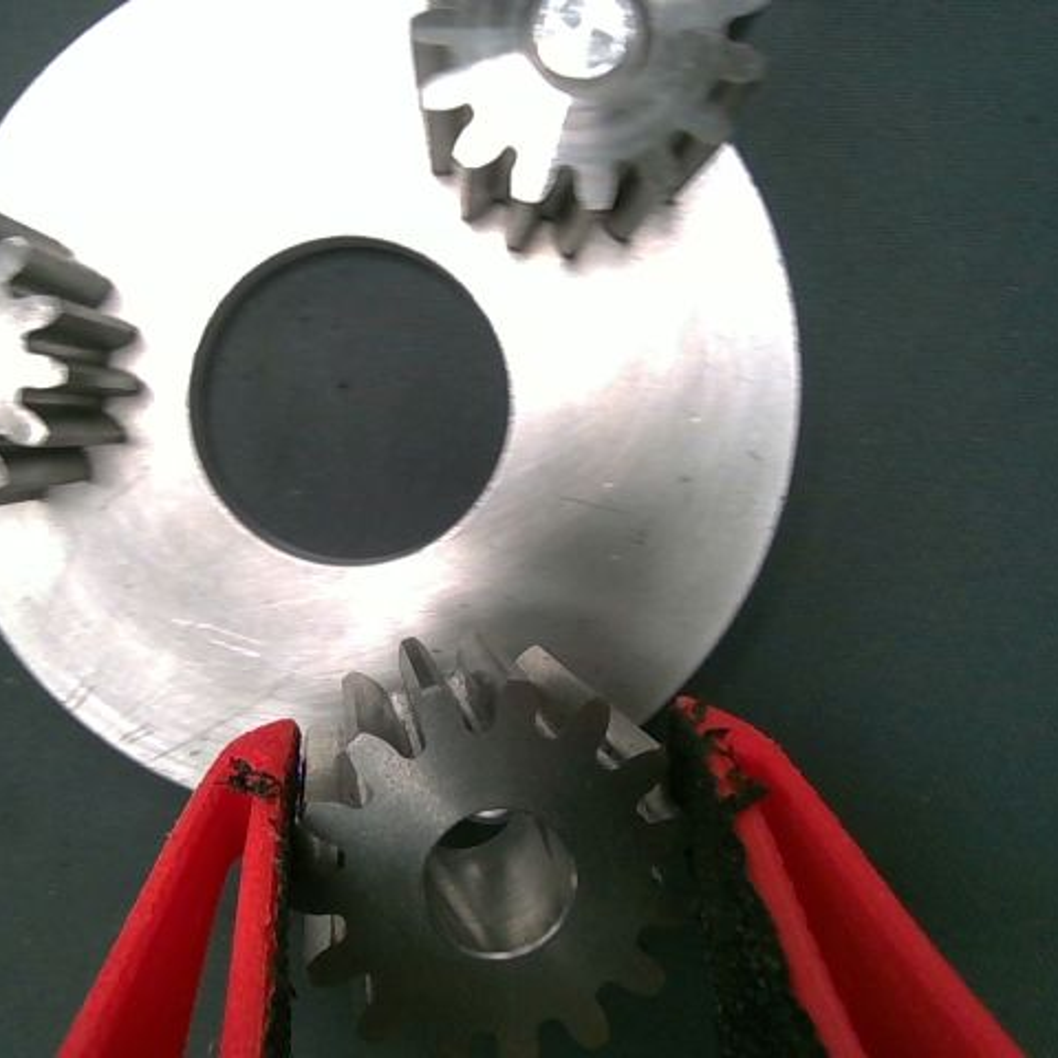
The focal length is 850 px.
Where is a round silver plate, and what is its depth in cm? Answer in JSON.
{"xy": [228, 133], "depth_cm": 12.7}
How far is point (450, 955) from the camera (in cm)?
8.4
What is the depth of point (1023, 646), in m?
0.137
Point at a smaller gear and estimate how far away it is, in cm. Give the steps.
Position in the image: (481, 913)
Edge pixels: (300, 833), (663, 861)
Span in pixels = sqrt((663 - 300)**2 + (861 - 833)**2) = 364 px
Physical span ~ 3.7 cm
Distance from the camera = focal length * physical span / span in pixels = 850 * 3.7 / 364 = 8.6 cm
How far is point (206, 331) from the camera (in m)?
0.132
